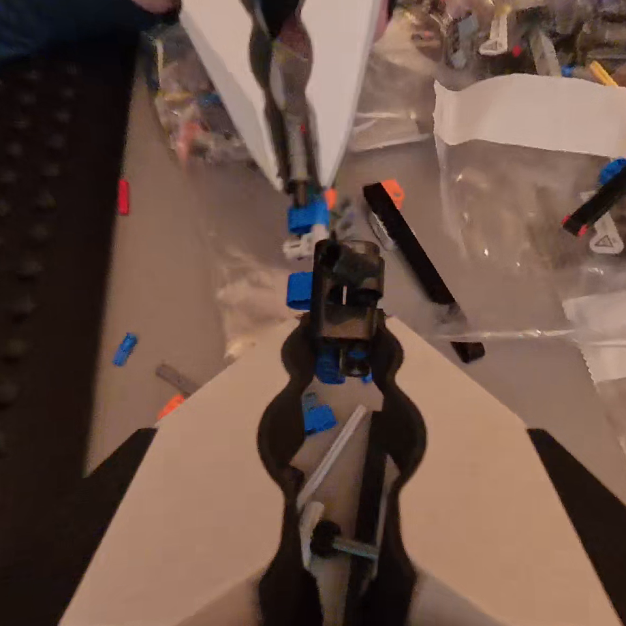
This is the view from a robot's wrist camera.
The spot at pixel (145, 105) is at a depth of 14.2 in.
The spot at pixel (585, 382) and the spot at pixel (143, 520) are 7.9 in apart.
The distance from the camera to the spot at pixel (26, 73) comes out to 14.0 in.
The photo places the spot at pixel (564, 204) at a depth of 10.4 in.
